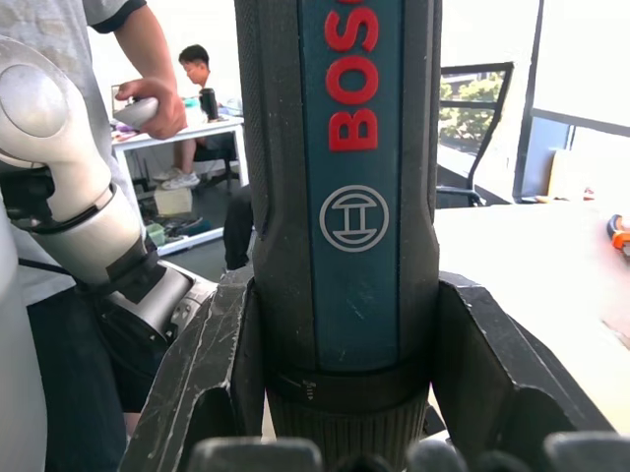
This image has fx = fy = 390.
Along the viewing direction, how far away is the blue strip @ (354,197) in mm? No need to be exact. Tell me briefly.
Roughly 65 millimeters.
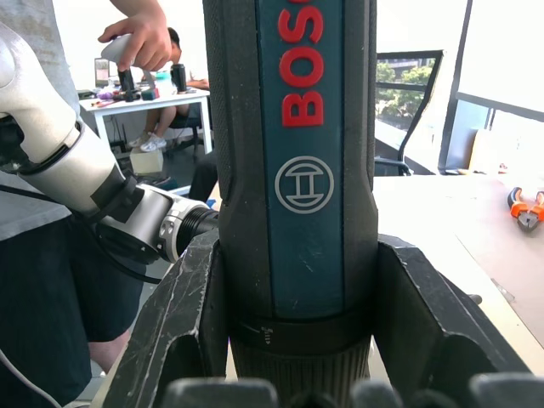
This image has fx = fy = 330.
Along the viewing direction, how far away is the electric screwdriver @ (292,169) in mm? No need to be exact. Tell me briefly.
Roughly 66 millimeters.
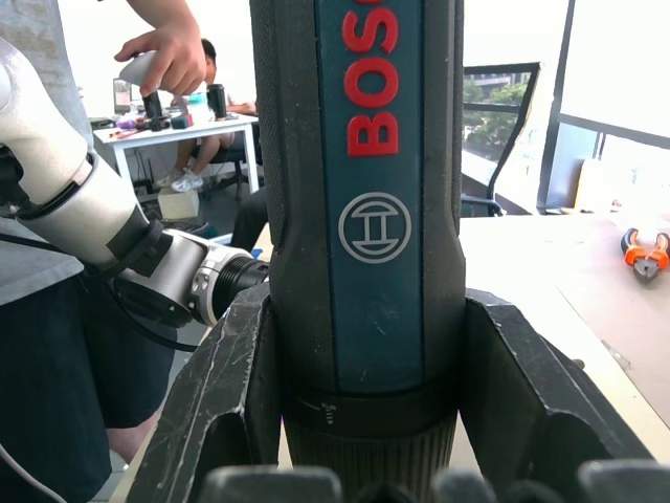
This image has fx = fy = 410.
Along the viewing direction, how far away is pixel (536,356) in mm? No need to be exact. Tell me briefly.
Roughly 63 millimeters.
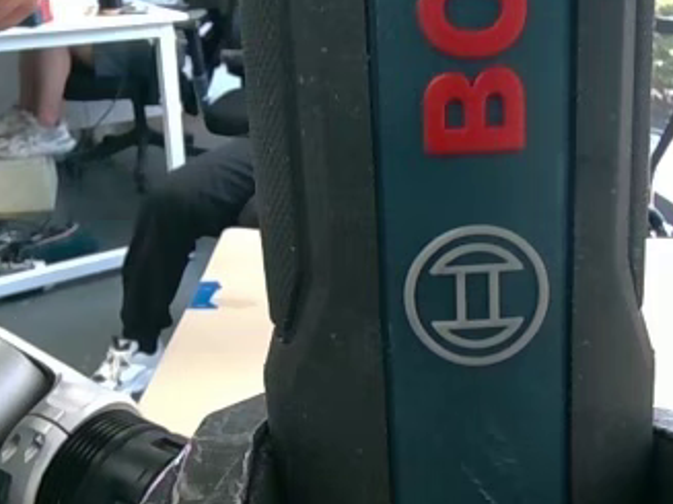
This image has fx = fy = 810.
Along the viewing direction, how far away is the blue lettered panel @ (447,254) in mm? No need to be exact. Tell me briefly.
Roughly 65 millimeters.
